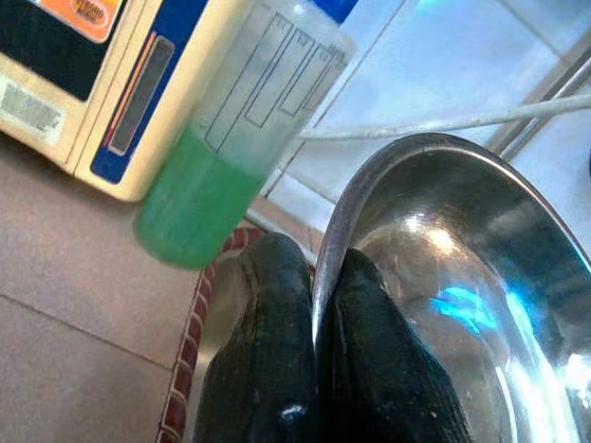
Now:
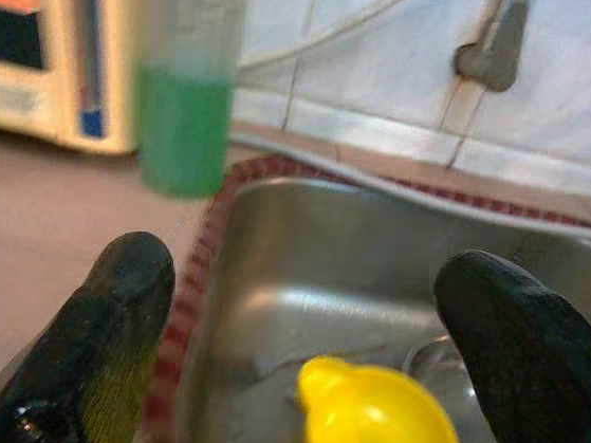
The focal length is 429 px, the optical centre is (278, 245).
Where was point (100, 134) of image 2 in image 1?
[114, 178]
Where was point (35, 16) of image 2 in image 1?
[100, 45]
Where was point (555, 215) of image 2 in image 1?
hidden
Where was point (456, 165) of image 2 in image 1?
hidden
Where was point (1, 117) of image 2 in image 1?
[4, 121]
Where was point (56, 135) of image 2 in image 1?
[65, 161]
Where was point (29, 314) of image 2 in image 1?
[9, 406]
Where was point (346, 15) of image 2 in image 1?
[360, 123]
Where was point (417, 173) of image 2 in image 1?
hidden
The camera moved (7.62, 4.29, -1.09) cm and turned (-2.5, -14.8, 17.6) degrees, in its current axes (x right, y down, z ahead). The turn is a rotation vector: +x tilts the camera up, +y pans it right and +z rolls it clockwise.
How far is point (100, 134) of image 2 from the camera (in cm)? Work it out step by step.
Match in image 1: (114, 178)
Lens distortion: small
Corrected for the turn = (114, 178) rotated by (2.5, 14.8, -17.6) degrees = (216, 197)
Shift in x = 216 - 100 = 116 px
Pixels from centre = 216 - 278 = -62 px
Depth = (focal length × move right - pixels from centre × move ahead) / shift = (429 × 7.62 - (-62) × (-1.09)) / 116 = (3268.98 - 67.58) / 116 = 3201.4 / 116 = 27.6 cm
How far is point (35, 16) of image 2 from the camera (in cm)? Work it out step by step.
Match in image 1: (100, 45)
Lens distortion: small
Corrected for the turn = (100, 45) rotated by (2.5, 14.8, -17.6) degrees = (166, 83)
Shift in x = 166 - 35 = 131 px
Pixels from centre = 166 - 278 = -112 px
Depth = (focal length × move right - pixels from centre × move ahead) / shift = (429 × 7.62 - (-112) × (-1.09)) / 131 = (3268.98 - 122.08) / 131 = 3146.9 / 131 = 24.0 cm
